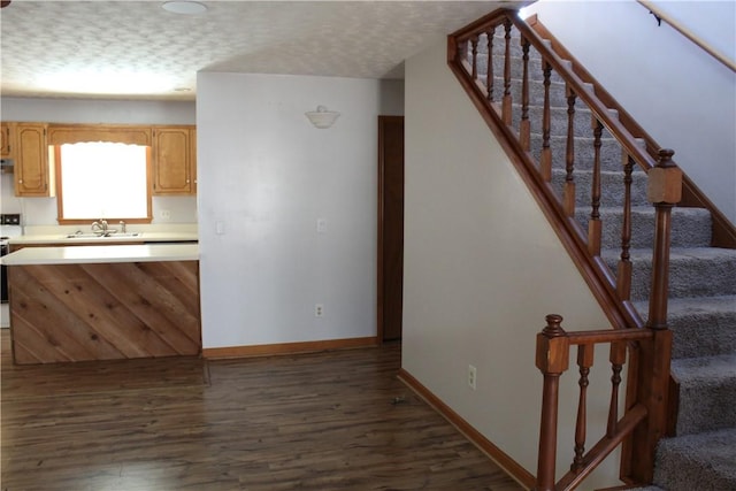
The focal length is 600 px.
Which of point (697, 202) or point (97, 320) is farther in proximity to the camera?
point (97, 320)

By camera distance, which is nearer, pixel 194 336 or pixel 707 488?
pixel 707 488

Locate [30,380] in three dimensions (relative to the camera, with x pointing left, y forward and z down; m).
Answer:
(2.50, 4.42, 1.00)

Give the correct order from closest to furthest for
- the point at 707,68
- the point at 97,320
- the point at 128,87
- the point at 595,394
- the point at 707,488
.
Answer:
the point at 707,488 < the point at 595,394 < the point at 707,68 < the point at 97,320 < the point at 128,87

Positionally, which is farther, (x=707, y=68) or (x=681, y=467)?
(x=707, y=68)

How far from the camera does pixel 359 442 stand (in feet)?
11.2

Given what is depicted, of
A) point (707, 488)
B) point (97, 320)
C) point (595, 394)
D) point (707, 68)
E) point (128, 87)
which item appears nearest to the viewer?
point (707, 488)

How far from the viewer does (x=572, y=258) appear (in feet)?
8.43

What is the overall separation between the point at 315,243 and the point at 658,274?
3.36 m

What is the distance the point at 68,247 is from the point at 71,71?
181 centimetres

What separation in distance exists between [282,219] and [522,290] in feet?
8.65

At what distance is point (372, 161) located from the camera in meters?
5.25

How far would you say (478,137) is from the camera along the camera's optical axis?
333cm

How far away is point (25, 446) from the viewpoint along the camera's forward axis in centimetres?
330

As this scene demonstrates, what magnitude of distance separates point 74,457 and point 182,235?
384 cm

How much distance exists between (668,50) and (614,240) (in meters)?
1.45

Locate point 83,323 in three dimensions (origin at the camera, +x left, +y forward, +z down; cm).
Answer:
(231, 484, 64)

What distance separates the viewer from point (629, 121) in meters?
3.83

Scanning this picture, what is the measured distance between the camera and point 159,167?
6.64 metres

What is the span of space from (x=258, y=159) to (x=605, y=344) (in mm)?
3392

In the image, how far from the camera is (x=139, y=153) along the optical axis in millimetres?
7047

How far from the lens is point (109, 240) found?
6.36 meters

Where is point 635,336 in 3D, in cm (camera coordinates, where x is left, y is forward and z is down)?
(-97, 215, 33)
